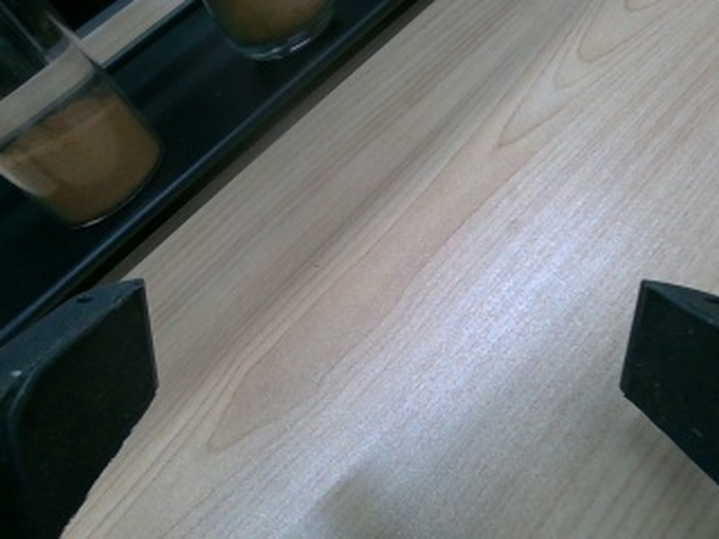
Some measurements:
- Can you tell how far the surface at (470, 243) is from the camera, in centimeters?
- I'd estimate 12.7 centimeters.
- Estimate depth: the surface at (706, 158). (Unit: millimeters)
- Roughly 120 millimeters.
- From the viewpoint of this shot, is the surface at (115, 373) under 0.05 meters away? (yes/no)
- No
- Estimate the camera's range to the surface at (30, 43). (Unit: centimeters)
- That's 14.2 centimeters.
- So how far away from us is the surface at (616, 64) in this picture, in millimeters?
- It's 152 millimeters away.
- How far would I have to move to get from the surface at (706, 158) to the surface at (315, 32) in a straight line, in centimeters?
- I get 14.9 centimeters.
